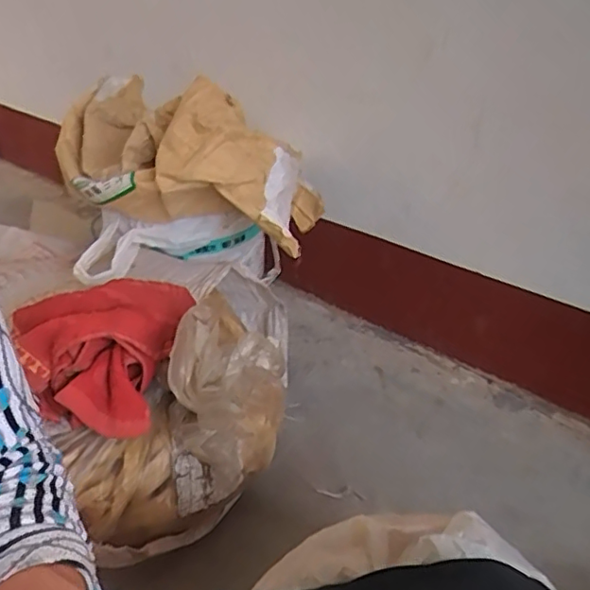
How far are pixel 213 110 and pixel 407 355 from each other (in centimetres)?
62.3

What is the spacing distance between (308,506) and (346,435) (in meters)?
0.156

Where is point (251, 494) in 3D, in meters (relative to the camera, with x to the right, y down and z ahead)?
(-0.065, 0.299, 0.850)

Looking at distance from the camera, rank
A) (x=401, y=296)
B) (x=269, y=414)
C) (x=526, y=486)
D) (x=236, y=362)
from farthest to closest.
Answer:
(x=401, y=296) > (x=526, y=486) > (x=269, y=414) > (x=236, y=362)

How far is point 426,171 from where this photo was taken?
45.04 inches

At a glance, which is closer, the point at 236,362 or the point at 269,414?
the point at 236,362

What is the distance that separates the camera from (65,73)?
1.473 m

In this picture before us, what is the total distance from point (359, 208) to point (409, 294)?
0.207 metres

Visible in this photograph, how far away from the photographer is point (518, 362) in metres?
1.074

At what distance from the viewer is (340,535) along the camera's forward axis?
53.7 cm

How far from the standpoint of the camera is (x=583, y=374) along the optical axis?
102.8cm

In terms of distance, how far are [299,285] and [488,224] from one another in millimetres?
479

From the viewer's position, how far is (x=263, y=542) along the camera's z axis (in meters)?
0.788

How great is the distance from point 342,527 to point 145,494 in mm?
258

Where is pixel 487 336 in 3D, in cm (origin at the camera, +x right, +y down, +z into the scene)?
(37.1, 7.9, 108.9)

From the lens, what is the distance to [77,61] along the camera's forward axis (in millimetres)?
1455

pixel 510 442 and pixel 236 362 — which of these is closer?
pixel 236 362

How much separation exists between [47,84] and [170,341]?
1134 mm

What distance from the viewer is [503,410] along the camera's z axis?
40.18 inches

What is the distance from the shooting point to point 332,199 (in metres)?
1.201

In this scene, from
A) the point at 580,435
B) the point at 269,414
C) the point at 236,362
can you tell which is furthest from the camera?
the point at 580,435

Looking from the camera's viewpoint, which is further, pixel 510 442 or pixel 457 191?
pixel 457 191

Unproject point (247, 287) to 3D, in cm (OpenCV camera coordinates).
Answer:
(-8.4, -1.2, 99.0)
